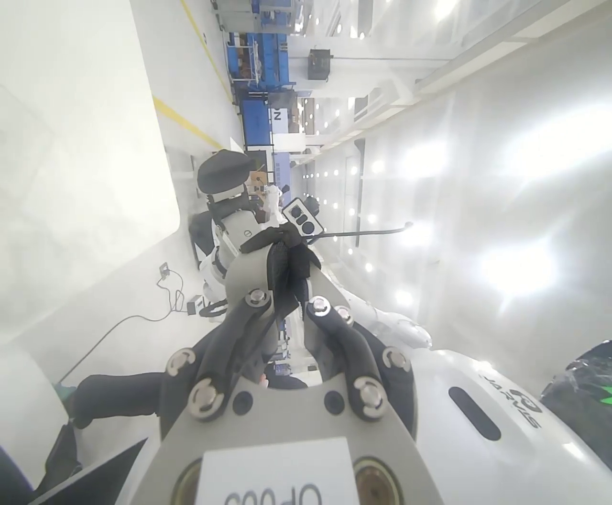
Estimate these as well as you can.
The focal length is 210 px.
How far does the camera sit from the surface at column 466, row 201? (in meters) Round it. 4.0 m
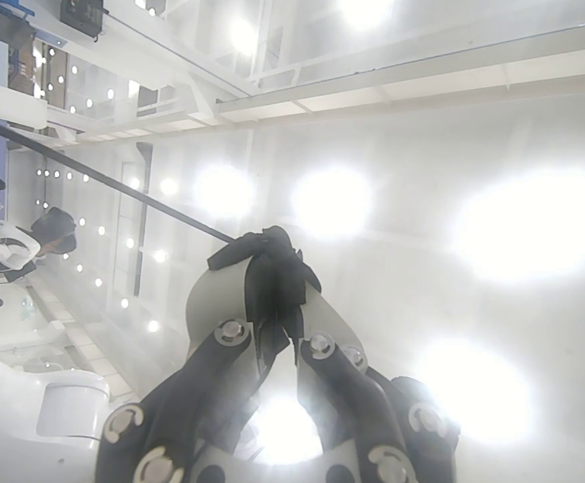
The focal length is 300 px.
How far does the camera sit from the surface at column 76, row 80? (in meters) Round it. 6.2 m
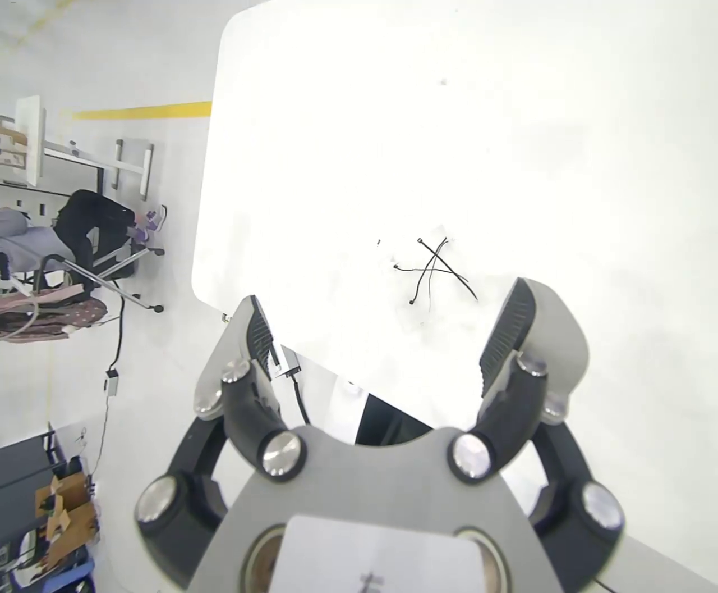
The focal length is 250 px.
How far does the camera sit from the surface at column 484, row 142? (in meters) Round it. 0.3 m
